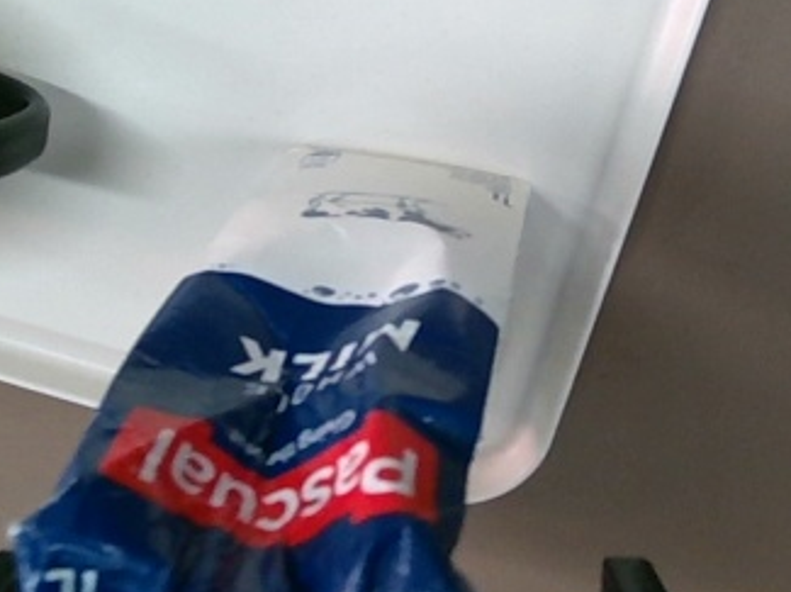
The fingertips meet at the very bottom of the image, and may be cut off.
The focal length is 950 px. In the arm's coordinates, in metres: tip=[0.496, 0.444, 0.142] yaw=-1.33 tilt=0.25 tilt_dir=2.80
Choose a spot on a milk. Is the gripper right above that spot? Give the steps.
Milk: at (278, 503)
Spot straight below the gripper: (418, 284)
Offset right in the image ≈ -0.004 m
Offset up in the image ≈ 0.027 m (measured in the arm's xy plane; from this camera angle, the point appears below the landing spot)
Image right, in the arm's axes = (cos(yaw), sin(yaw)) = (cos(-1.33), sin(-1.33)) = (0.238, -0.971)
Image up, in the arm's axes = (-sin(yaw), cos(yaw)) = (0.971, 0.238)
Move = offset right * image right + offset up * image up = -0.004 * (0.238, -0.971) + 0.027 * (0.971, 0.238) = (0.025, 0.010) m
Target = tip + move = (0.496, 0.444) + (0.025, 0.010) = (0.521, 0.454) m
Distance to move = sqrt(0.025^2 + 0.010^2) = 0.027 m
Lined up (within 0.02 m)? 0.027 >= 0.02, so no
